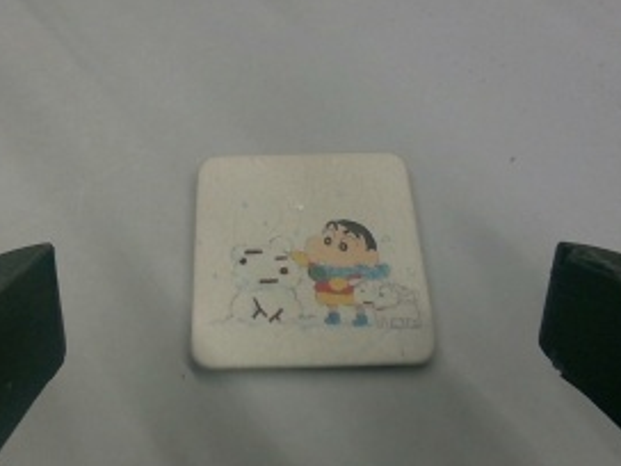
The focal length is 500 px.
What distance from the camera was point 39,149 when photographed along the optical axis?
139mm

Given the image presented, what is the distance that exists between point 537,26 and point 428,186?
75mm

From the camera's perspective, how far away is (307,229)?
130mm

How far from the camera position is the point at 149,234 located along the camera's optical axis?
131 mm

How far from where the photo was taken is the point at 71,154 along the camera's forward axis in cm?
13.9

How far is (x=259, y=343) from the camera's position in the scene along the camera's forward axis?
0.117 metres

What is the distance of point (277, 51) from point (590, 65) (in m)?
0.099

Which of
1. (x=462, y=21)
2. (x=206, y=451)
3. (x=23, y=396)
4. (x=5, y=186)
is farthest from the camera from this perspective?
(x=462, y=21)

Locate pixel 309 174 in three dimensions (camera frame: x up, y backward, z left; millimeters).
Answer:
(16, -137, 1)

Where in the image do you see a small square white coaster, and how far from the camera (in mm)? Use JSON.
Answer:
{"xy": [307, 261], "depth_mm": 126}

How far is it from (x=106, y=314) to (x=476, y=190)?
0.105 meters

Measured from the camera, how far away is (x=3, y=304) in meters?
0.067

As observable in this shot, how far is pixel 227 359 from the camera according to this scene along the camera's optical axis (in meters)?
0.115

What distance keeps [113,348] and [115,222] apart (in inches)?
1.35

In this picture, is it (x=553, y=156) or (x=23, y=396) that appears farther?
(x=553, y=156)

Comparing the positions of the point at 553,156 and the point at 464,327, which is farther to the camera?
the point at 553,156

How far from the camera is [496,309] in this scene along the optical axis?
13.0cm

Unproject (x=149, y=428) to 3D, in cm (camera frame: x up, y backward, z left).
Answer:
(-4.5, -11.2, 3.7)
